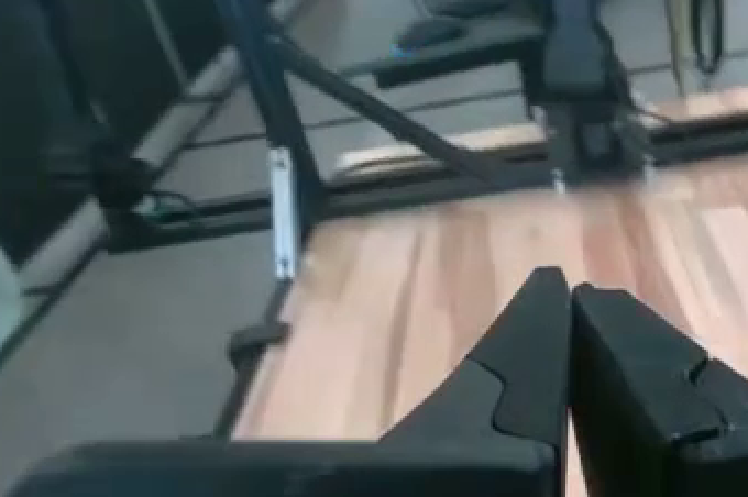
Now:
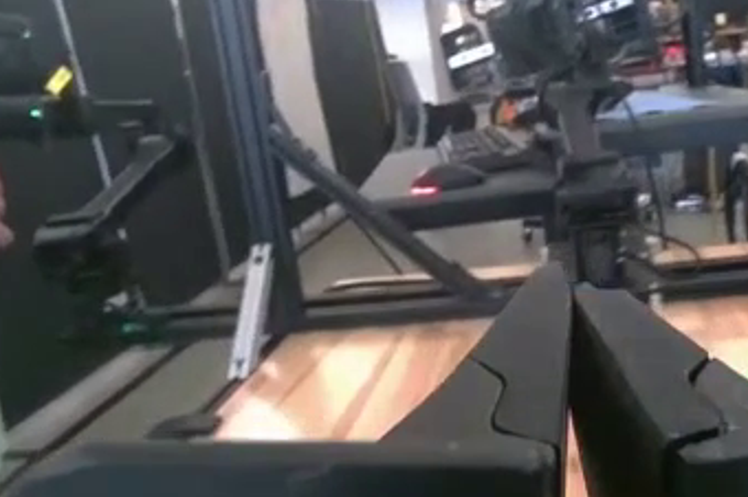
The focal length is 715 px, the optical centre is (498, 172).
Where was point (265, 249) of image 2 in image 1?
[283, 152]
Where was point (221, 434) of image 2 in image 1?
[293, 339]
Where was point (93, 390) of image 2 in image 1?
[87, 223]
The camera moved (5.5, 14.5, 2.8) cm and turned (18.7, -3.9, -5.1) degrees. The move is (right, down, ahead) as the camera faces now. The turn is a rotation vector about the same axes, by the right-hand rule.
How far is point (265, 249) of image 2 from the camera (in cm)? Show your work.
Same point in image 1: (283, 152)
Lens distortion: small
Without the rotation = (283, 152) rotated by (-18.7, 3.9, 5.1) degrees = (320, 372)
Parallax in y = 372 - 249 = 123 px
Pixels from centre = 372 - 172 = 200 px
Depth = (focal length × move down - pixels from centre × move ahead) / parallax = (715 × 14.5 - 200 × 2.8) / 123 = (10367.5 - 560) / 123 = 9807.5 / 123 = 79.7 cm
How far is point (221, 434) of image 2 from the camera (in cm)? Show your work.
Same point in image 1: (293, 339)
Lens distortion: small
Without the rotation = (293, 339) rotated by (-18.7, 3.9, 5.1) degrees = (294, 589)
Parallax in y = 589 - 434 = 155 px
Pixels from centre = 589 - 172 = 417 px
Depth = (focal length × move down - pixels from centre × move ahead) / parallax = (715 × 14.5 - 417 × 2.8) / 155 = (10367.5 - 1167.6) / 155 = 9199.9 / 155 = 59.4 cm
